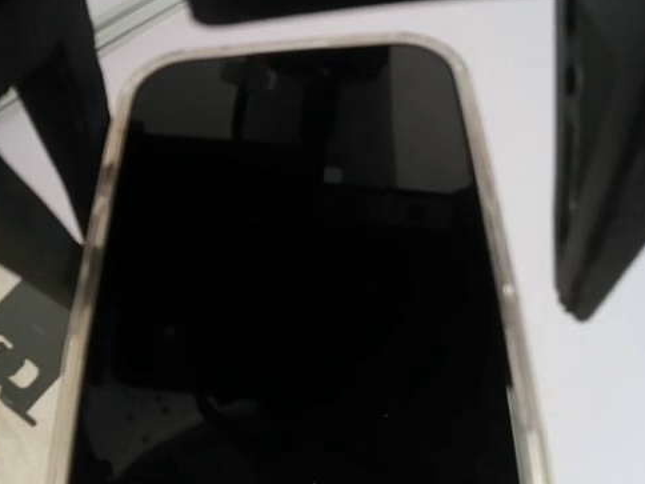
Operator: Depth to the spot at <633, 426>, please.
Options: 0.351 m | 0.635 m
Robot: 0.635 m
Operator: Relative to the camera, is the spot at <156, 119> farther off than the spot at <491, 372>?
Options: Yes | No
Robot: Yes
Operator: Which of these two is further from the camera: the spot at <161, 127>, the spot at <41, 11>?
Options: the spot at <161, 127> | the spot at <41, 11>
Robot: the spot at <161, 127>
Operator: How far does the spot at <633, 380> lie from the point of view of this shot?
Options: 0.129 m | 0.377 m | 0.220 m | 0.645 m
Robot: 0.645 m
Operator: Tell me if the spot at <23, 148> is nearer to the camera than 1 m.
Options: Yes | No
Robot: Yes
